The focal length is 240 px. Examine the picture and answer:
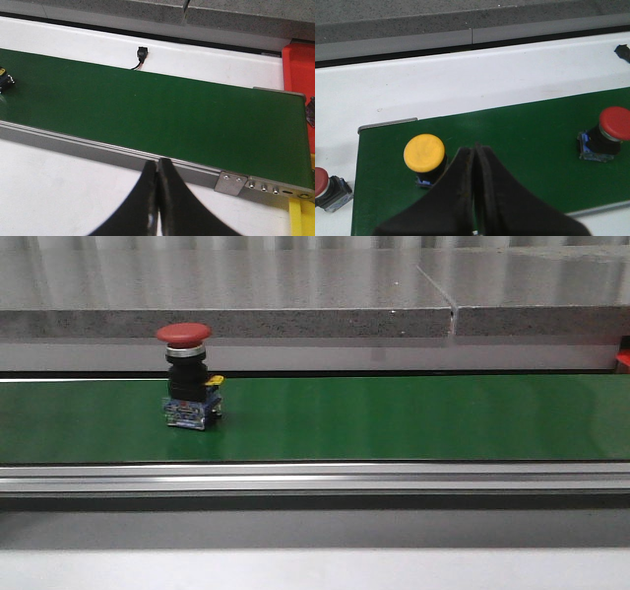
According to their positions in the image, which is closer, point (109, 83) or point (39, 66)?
point (109, 83)

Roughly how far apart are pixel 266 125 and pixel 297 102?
0.229ft

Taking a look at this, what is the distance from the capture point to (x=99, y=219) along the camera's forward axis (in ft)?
1.131

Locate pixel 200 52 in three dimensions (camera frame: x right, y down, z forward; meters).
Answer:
(0.101, -0.134, 0.545)

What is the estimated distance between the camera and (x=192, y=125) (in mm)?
350

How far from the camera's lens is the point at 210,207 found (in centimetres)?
34.8

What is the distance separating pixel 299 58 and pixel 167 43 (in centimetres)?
28.2

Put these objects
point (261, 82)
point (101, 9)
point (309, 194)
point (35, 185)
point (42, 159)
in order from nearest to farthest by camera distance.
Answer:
point (309, 194), point (35, 185), point (42, 159), point (261, 82), point (101, 9)

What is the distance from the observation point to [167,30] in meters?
0.559

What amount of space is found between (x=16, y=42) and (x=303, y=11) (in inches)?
24.88

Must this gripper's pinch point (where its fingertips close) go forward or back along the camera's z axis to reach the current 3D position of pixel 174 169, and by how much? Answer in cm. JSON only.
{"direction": "back", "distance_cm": 1.9}

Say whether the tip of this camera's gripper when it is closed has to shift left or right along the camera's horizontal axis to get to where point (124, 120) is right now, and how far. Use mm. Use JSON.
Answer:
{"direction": "left", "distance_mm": 50}

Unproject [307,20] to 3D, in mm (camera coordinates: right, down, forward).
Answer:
(276, -167, 445)

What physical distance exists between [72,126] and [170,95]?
0.509 feet

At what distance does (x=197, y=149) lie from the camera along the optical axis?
327 mm

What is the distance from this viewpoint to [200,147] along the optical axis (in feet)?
1.079

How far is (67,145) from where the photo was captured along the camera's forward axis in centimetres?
37.3

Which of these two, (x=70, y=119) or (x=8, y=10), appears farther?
(x=8, y=10)

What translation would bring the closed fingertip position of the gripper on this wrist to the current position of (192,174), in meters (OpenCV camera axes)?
(0.048, 0.056, 0.226)

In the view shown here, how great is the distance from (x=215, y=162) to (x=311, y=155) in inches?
6.25

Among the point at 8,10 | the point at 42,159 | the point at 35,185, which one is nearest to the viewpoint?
the point at 35,185

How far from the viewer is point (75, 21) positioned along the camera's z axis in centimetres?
61.4

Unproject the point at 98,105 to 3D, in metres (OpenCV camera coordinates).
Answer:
(-0.090, -0.011, 0.379)

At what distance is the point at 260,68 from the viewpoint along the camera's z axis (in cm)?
50.9

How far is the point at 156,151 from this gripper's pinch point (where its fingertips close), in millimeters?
212

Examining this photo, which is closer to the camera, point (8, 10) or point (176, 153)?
point (176, 153)

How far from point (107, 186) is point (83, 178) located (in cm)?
4.3
